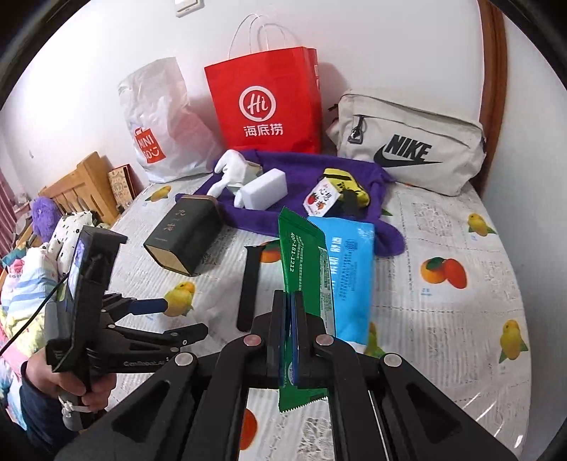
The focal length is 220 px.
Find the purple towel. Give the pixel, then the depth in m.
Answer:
(383, 177), 0.362 m

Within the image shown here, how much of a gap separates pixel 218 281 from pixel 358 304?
0.197 meters

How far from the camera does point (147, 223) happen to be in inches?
16.44

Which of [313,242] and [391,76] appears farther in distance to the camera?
[391,76]

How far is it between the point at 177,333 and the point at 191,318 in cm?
9.5

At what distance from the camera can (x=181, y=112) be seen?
0.402 meters

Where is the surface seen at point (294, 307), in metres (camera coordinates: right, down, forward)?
(0.003, 0.032, 0.103)

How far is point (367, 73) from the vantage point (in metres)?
0.391

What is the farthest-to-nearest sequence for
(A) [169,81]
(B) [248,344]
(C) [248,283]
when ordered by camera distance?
(A) [169,81]
(C) [248,283]
(B) [248,344]

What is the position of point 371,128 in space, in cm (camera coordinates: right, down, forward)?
(16.6, -22.6, 37.4)

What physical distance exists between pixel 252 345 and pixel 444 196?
1.560ft

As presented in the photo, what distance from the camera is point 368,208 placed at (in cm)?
32.9

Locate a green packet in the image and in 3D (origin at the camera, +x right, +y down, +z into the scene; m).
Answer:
[304, 255], at (0.011, 0.010, 0.147)

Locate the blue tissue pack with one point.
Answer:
[350,269]

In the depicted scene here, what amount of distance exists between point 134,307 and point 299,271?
0.209m

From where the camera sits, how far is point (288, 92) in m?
0.363

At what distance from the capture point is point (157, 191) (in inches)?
19.90

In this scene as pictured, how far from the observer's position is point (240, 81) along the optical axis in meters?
0.361

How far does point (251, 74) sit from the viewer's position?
34.6 cm

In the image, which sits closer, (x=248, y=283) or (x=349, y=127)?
(x=248, y=283)
